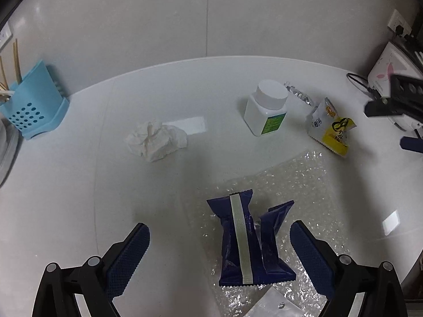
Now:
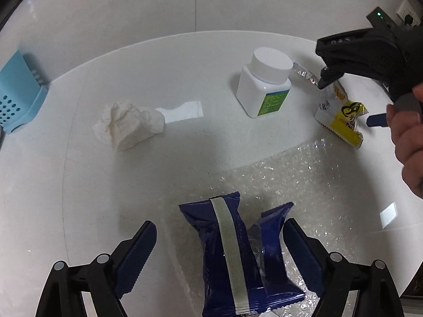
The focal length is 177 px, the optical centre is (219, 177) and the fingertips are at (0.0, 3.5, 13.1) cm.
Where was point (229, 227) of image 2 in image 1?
[240, 218]
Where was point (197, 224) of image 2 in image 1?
[220, 214]
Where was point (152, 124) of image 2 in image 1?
[178, 140]
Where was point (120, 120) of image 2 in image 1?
[153, 136]
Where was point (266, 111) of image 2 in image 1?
[268, 131]
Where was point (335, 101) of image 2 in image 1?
[326, 118]
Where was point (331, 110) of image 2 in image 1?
[322, 127]
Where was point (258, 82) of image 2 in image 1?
[261, 109]
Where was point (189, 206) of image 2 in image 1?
[213, 201]
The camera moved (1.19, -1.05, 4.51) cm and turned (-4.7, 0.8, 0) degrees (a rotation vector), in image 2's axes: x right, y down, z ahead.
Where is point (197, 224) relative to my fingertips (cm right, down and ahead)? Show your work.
In image 1: (220, 214)
Lens distortion: small
Without the rotation = (220, 214) rotated by (4.7, -0.8, 0) degrees = (218, 199)
Disparity in y = 199 − 224 = -25 px
Pixels from centre = 199 − 177 = 22 px
Depth = (focal length × move down − pixels from centre × move ahead) / disparity = (177 × (-1.05) − 22 × 4.51) / (-25) = (-185.85 − 99.22) / (-25) = -285.07 / (-25) = 11.4 cm
Right of the camera = (x − centre x) × depth / focal length = (197 − 219) × 11.4 / 177 = -1.4 cm
Down from the camera = (y − centre y) × depth / focal length = (224 − 177) × 11.4 / 177 = 3.0 cm
Offset = (right, down, depth) − fingertips = (-1.4, 3.0, 11.4) − (0.0, 3.5, 13.1) = (-1.4, -0.5, -1.7) cm
Would the fingertips close on that exact spot? yes
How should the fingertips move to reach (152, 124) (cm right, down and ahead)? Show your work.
In image 1: (178, 140)
Lens distortion: too large to triangulate
Depth by eye ≈ 16.0 cm
Right of the camera ≈ -6.5 cm
Down from the camera ≈ -5.2 cm
Offset = (right, down, depth) − fingertips = (-6.5, -5.2, 16.0) − (0.0, 3.5, 13.1) = (-6.5, -8.7, 2.9) cm
Would the fingertips close on that exact spot? no
